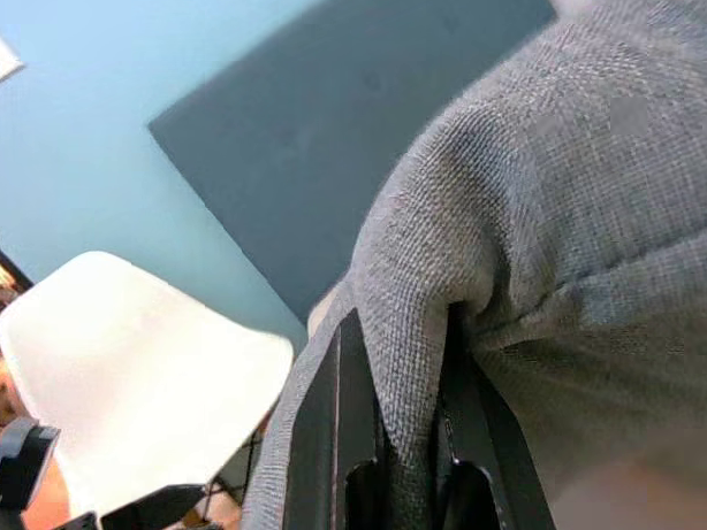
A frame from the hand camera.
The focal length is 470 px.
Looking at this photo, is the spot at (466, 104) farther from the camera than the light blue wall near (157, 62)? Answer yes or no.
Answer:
no
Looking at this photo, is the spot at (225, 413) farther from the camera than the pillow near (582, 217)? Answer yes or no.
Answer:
yes
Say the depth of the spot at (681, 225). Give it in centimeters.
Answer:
6.9
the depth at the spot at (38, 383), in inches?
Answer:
33.3
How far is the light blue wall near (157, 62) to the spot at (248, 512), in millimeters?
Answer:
1020
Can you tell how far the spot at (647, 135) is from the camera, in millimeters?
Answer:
69
